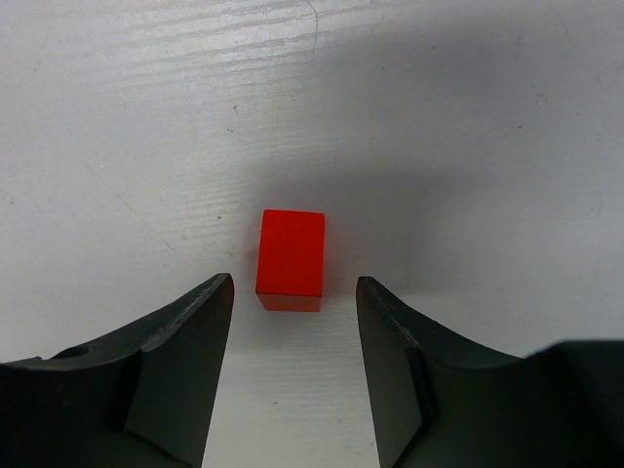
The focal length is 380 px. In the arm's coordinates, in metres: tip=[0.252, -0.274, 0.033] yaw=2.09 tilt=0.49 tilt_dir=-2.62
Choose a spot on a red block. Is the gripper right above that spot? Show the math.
Red block: pixel (289, 282)
Going straight down, the gripper lands at: (293, 283)
Offset right in the picture ≈ -0.001 m
Offset up in the picture ≈ 0.004 m
Picture right, in the arm's axes = (cos(yaw), sin(yaw)) = (cos(2.09), sin(2.09)) = (-0.496, 0.868)
Picture up, in the arm's axes = (-sin(yaw), cos(yaw)) = (-0.868, -0.496)
Move = offset right · picture right + offset up · picture up = -0.001 · (-0.496, 0.868) + 0.004 · (-0.868, -0.496) = (-0.003, -0.003) m
New position = tip + move = (0.252, -0.274) + (-0.003, -0.003) = (0.249, -0.277) m
Distance to move = √((-0.003)² + (-0.003)²) = 0.004 m
Lined up (within 0.02 m)? 0.004 < 0.02, so yes
